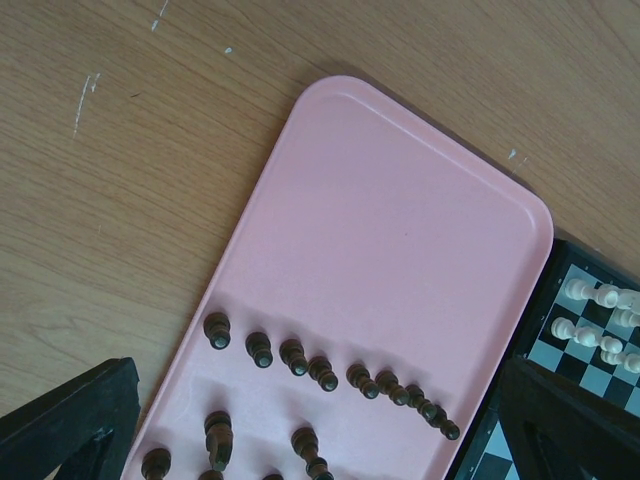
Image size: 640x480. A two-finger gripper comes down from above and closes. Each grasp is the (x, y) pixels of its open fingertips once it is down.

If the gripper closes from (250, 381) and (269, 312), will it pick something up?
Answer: Yes

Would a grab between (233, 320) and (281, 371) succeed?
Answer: No

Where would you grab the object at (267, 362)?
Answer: [[219, 379], [295, 315]]

